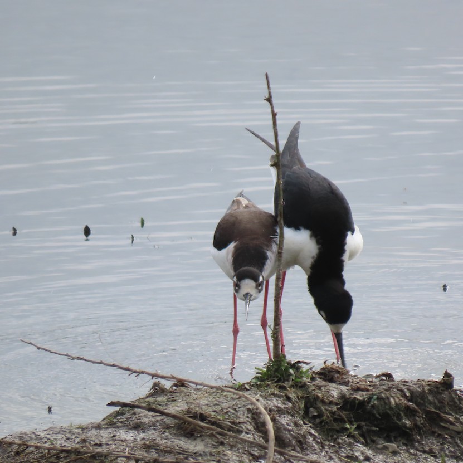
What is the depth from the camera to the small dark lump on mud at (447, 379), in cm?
1101.6
